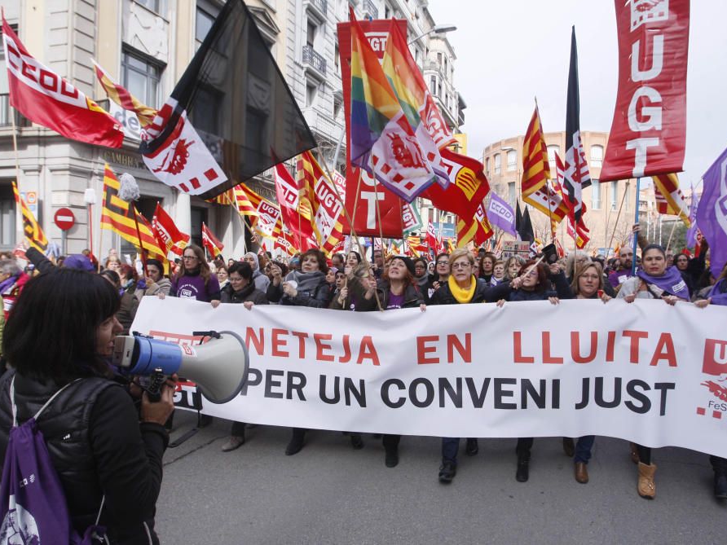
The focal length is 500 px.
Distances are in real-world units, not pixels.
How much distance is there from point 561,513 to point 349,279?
2.34 meters

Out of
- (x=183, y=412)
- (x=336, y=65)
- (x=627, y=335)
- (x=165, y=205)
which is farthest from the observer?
(x=336, y=65)

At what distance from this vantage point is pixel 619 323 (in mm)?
3627

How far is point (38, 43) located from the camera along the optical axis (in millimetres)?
13725

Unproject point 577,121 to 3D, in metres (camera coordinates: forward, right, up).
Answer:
(5.52, 2.40, 1.69)

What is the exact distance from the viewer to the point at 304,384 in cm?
403

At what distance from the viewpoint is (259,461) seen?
3.99 metres

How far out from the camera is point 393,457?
3.92 m

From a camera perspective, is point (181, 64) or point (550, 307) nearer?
point (550, 307)

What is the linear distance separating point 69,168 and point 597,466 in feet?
46.7

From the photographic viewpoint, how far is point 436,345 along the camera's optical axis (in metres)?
3.85

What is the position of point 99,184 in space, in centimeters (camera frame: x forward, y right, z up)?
(1414, -739, 246)

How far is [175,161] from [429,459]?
3.31 metres

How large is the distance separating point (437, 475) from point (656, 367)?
1.78m

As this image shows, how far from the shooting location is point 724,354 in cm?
340

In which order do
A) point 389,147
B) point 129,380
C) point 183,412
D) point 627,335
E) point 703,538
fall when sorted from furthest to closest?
point 183,412, point 389,147, point 627,335, point 703,538, point 129,380

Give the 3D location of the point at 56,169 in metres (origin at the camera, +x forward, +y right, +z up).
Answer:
(13.54, -8.19, 2.76)

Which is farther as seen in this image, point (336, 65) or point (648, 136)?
point (336, 65)

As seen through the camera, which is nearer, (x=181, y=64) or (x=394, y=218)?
(x=394, y=218)

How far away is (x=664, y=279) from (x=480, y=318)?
171 centimetres

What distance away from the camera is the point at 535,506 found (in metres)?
3.26

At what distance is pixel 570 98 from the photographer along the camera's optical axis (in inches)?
218

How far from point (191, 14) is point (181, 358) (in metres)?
19.3
